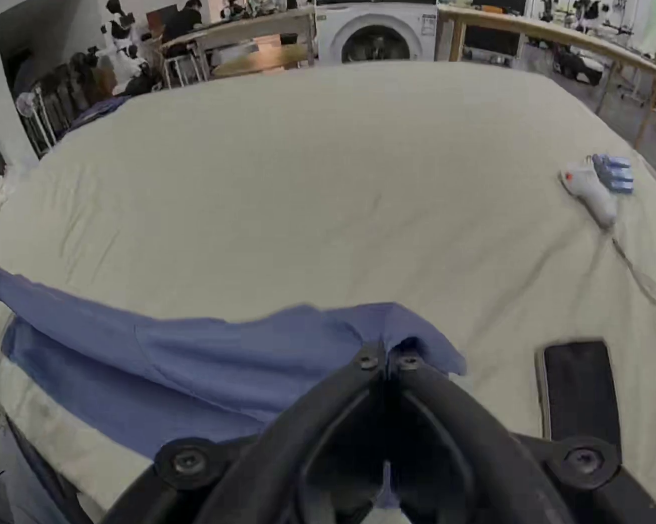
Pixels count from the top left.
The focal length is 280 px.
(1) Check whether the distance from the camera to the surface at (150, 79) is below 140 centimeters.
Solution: No
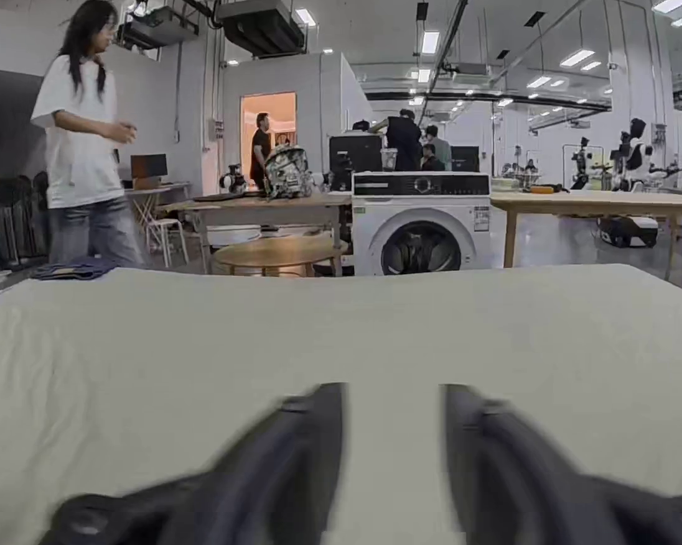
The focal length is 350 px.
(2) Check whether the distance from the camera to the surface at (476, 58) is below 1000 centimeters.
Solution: Yes
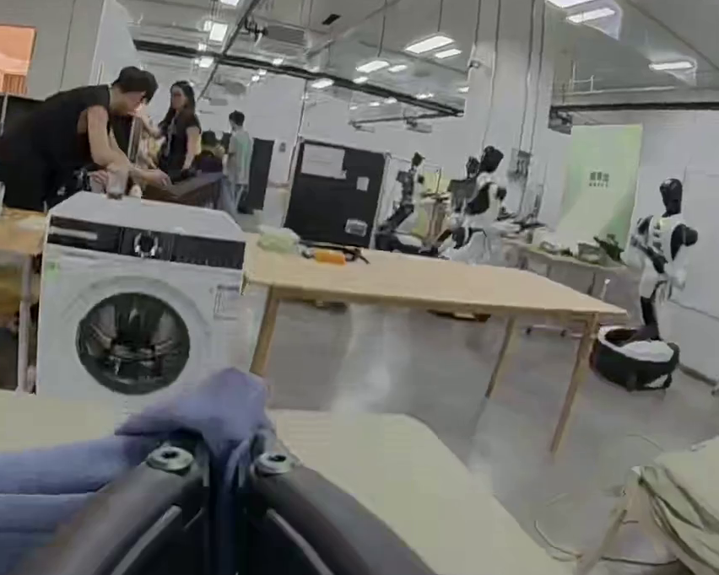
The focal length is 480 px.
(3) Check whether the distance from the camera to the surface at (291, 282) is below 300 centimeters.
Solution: Yes
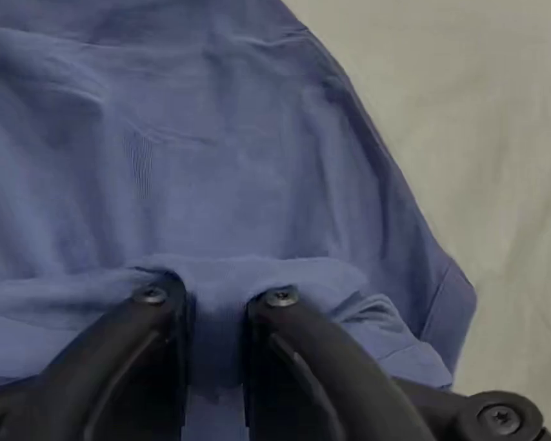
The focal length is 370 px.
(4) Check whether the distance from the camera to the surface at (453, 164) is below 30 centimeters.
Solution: Yes
